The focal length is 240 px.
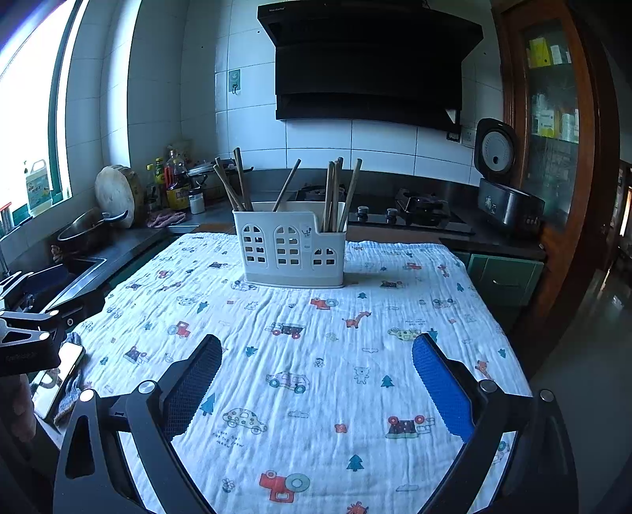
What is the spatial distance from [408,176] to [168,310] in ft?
3.79

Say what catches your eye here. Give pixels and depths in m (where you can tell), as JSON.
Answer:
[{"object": "stove", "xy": [403, 215], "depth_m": 0.883}, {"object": "phone", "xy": [59, 379]}]

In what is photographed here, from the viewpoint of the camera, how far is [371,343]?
12.51 inches

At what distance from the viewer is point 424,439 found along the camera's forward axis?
0.19m

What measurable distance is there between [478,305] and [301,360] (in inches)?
13.34

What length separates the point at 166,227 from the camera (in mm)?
819

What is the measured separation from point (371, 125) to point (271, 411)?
3.939 feet

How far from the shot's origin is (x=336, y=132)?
1057 mm

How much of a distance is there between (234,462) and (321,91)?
1218mm

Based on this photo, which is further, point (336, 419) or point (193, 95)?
point (193, 95)

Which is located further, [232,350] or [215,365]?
[232,350]

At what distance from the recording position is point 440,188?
1084mm

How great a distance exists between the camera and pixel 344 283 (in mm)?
450

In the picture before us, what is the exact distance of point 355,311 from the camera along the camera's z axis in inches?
15.00

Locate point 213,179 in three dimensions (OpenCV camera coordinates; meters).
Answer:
(-0.490, -0.431, 1.047)

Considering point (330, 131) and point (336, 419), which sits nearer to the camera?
point (336, 419)

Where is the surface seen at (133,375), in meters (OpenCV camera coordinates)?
(-0.253, 0.149, 0.245)

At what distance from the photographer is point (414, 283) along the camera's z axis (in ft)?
1.48
